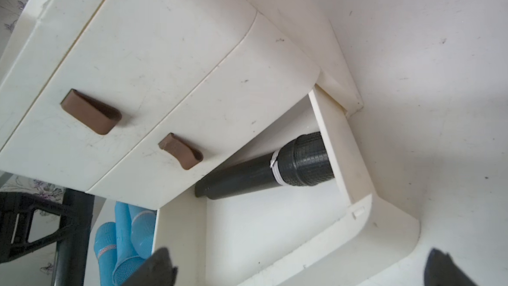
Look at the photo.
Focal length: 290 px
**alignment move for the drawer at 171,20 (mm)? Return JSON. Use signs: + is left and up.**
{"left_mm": 82, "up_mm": 47}

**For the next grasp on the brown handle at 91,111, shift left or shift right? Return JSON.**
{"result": "left"}

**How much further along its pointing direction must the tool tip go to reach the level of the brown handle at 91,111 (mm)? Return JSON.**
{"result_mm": 125}

